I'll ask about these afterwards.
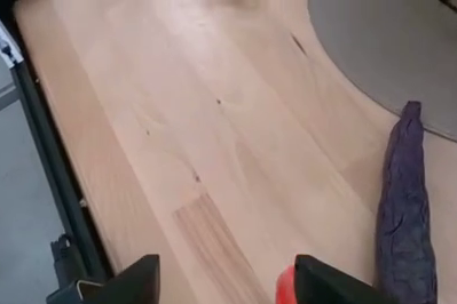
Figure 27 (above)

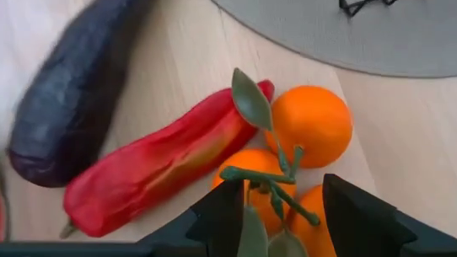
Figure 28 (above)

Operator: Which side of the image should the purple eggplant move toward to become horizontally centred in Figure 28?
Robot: right
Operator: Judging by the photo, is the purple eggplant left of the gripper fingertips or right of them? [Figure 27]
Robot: right
